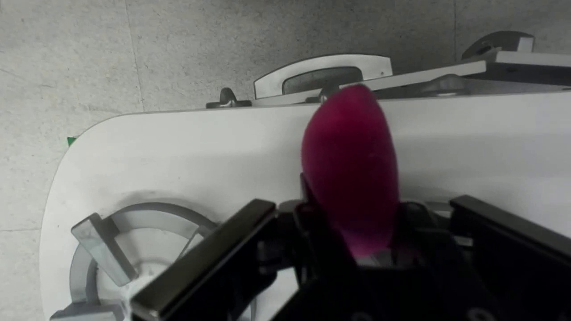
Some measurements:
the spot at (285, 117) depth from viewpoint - 198 mm
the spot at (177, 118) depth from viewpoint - 206 mm
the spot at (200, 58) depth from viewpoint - 663 mm
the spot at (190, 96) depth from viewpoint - 684 mm
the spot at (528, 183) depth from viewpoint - 193 mm
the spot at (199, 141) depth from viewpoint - 207 mm
